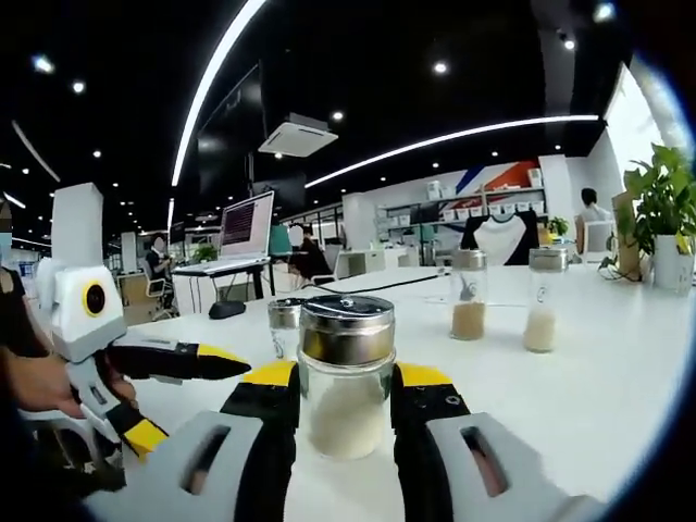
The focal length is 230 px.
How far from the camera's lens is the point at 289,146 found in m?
3.13

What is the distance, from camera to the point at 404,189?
5.43 m

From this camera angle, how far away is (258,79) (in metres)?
0.56

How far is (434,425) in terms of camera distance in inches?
2.03

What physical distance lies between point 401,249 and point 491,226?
112.36 inches

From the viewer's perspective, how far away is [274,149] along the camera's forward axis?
10.373 ft

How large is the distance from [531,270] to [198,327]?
57.5 centimetres

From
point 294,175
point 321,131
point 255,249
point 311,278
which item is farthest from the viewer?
point 321,131

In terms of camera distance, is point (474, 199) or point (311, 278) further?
point (474, 199)

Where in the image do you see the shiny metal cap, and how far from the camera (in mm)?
[348,328], 87 mm

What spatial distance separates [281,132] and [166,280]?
8.916 ft

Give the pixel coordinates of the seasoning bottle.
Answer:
[346, 375]

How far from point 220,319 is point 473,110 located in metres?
4.08

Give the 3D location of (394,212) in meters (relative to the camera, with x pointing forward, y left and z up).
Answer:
(5.583, -1.204, 1.205)

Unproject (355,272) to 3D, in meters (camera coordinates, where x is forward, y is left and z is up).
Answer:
(4.166, -0.163, -0.211)

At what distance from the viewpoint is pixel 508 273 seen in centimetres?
68.8

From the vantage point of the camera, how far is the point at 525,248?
0.81m

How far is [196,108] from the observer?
1.65m

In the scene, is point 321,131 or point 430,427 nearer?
point 430,427
